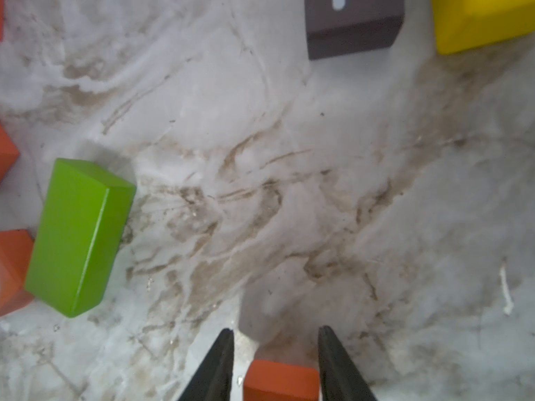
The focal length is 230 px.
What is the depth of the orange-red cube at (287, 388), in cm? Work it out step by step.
Actual size: about 2.6 cm
Edge pixels: (243, 388), (319, 388)
Apparent size = 319 - 243 = 76 px
Distance from the camera = focal length * actual size / apparent size = 230 * 2.6 / 76 = 7.9 cm
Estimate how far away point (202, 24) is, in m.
0.097
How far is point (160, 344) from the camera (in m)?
0.113
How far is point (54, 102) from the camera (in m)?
0.114
